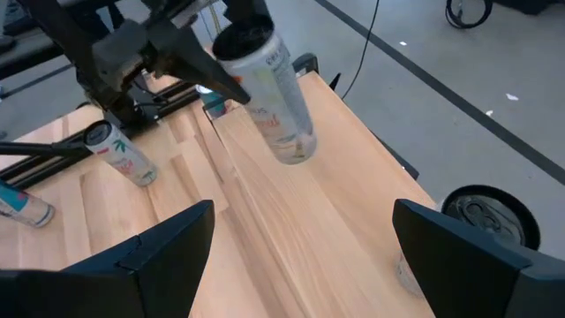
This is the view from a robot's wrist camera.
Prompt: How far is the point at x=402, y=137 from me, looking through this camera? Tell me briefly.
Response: The distance from the camera to the point at x=402, y=137 is 59.8 inches.

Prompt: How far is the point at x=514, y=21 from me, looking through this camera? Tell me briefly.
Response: The distance from the camera to the point at x=514, y=21 is 73.1 inches.

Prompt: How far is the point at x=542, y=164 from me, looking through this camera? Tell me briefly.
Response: The distance from the camera to the point at x=542, y=164 is 52.2 inches.

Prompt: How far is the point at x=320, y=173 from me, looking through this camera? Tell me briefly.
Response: The distance from the camera to the point at x=320, y=173 is 15.5 inches.

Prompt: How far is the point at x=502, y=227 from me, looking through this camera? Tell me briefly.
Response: The distance from the camera to the point at x=502, y=227 is 7.0 inches.

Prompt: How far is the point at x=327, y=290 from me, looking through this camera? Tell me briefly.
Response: The distance from the camera to the point at x=327, y=290 is 12.5 inches.

